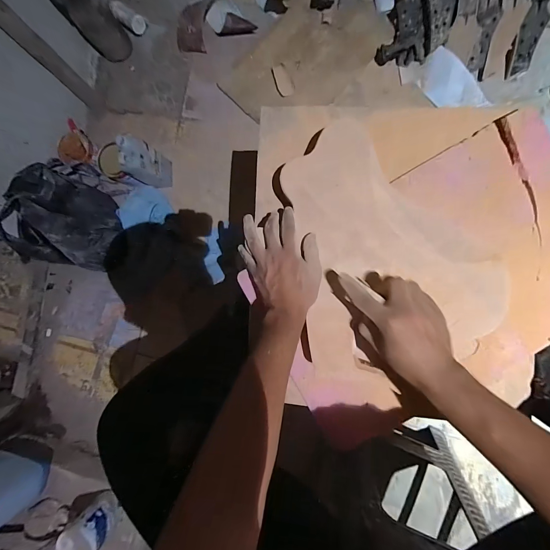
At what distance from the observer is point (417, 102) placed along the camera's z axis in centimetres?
86.2

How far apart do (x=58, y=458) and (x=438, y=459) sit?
1202 mm

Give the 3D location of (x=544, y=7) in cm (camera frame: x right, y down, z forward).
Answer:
(71.2, -70.7, 74.5)

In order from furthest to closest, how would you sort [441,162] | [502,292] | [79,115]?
[79,115] > [441,162] > [502,292]

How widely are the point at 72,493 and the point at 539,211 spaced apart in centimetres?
146.5

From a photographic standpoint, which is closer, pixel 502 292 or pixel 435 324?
pixel 435 324

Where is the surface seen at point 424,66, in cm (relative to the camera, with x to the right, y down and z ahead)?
(43.1, -60.4, 82.3)

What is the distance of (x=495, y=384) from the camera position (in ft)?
1.478

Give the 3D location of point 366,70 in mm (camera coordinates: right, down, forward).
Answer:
(277, -624, 866)

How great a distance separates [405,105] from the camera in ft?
2.860

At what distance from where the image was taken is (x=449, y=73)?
2.663 ft

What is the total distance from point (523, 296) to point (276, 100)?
828 mm

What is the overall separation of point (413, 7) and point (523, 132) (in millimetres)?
636

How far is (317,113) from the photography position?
0.499 m

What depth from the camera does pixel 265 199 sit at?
0.508 meters

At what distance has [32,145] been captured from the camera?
0.850 m

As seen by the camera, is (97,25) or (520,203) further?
(97,25)

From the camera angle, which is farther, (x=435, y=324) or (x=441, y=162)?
(x=441, y=162)

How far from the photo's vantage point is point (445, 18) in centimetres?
76.8

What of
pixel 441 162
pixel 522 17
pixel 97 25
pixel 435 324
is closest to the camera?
pixel 435 324

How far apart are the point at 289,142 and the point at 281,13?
69.9 cm

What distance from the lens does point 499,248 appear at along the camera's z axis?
17.17 inches

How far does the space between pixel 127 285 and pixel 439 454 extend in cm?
103.4
